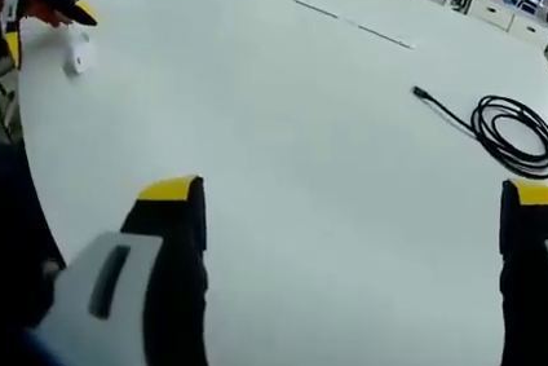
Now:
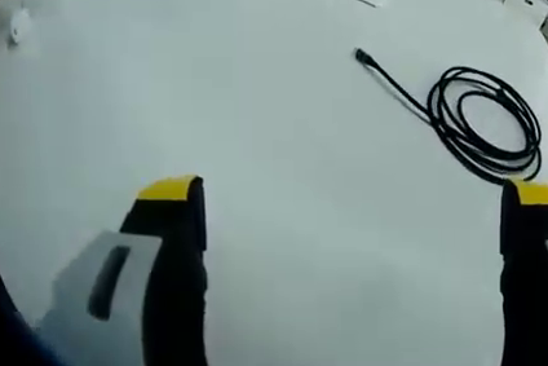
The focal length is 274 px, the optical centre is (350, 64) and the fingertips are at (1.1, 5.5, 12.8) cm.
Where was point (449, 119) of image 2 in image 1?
[489, 134]
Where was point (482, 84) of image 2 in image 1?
[507, 108]
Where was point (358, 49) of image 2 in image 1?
[415, 87]
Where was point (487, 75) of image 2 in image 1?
[510, 100]
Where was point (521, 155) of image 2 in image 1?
[542, 158]
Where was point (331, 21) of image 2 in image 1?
[384, 63]
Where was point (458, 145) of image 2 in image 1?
[499, 153]
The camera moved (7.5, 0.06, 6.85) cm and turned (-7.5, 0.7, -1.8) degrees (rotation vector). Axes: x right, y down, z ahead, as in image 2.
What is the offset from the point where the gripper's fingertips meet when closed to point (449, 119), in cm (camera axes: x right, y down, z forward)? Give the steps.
In image 1: (489, 134)
Lens distortion: too large to triangulate
Estimated depth ≈ 25.9 cm
Right of the camera ≈ 10.0 cm
Down from the camera ≈ 5.5 cm
From the fingertips = (right, down, depth) − fingertips = (10.0, 5.5, 25.9) − (1.1, 5.5, 12.8) = (8.9, 0.0, 13.1) cm
Between the fingers? no
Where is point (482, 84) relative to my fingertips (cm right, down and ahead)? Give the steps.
In image 1: (507, 108)
Lens distortion: too large to triangulate
Estimated depth ≈ 32.9 cm
Right of the camera ≈ 17.3 cm
Down from the camera ≈ 2.6 cm
From the fingertips = (right, down, depth) − fingertips = (17.3, 2.6, 32.9) − (1.1, 5.5, 12.8) = (16.2, -2.9, 20.1) cm
Between the fingers? no
